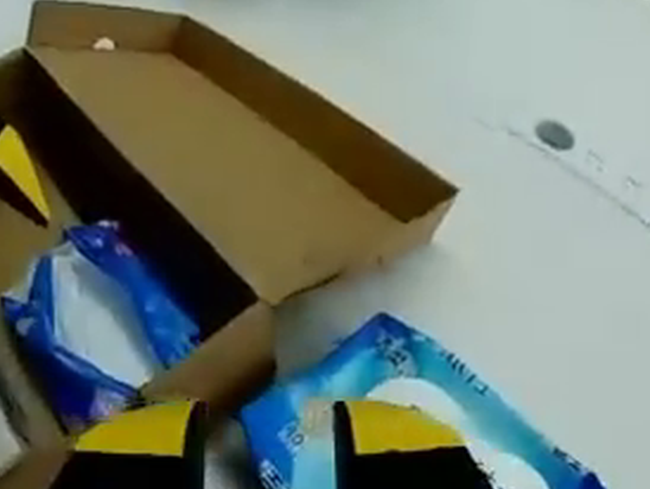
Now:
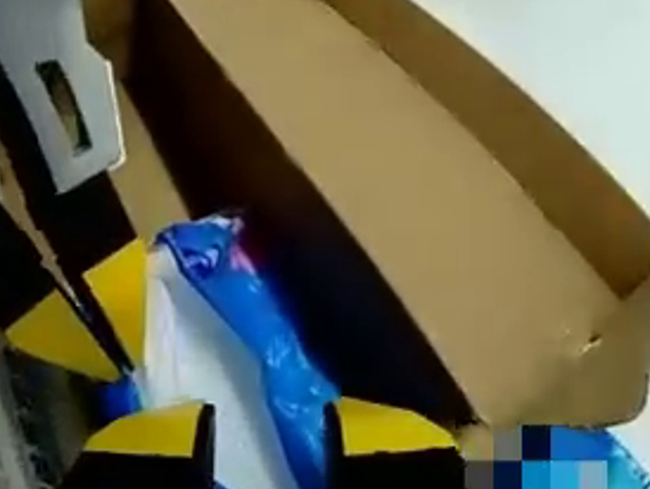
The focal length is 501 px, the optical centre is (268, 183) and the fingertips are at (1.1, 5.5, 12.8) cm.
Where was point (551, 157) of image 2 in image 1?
[347, 141]
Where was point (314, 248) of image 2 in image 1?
[158, 220]
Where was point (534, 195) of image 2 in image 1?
[336, 169]
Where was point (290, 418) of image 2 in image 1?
[157, 331]
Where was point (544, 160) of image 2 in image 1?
[341, 144]
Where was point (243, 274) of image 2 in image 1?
[125, 256]
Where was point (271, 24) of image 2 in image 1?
[131, 82]
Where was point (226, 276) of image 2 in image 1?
[114, 257]
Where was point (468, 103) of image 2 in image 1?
[286, 116]
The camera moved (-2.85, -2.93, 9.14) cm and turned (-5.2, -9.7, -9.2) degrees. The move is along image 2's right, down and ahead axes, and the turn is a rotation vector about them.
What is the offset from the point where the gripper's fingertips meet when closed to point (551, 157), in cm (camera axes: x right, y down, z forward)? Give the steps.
Match in image 1: (347, 141)
Lens distortion: too large to triangulate
Depth ~ 22.9 cm
Right of the camera ~ 14.6 cm
Down from the camera ~ -1.3 cm
Offset = (right, down, depth) - fingertips = (14.6, -1.3, 22.9) - (1.1, 5.5, 12.8) = (13.5, -6.8, 10.1) cm
Between the fingers? no
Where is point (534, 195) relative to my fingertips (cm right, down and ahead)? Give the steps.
Match in image 1: (336, 169)
Lens distortion: too large to triangulate
Depth ~ 23.7 cm
Right of the camera ~ 14.0 cm
Down from the camera ~ 0.7 cm
Offset = (right, down, depth) - fingertips = (14.0, 0.7, 23.7) - (1.1, 5.5, 12.8) = (12.9, -4.8, 10.9) cm
Between the fingers? no
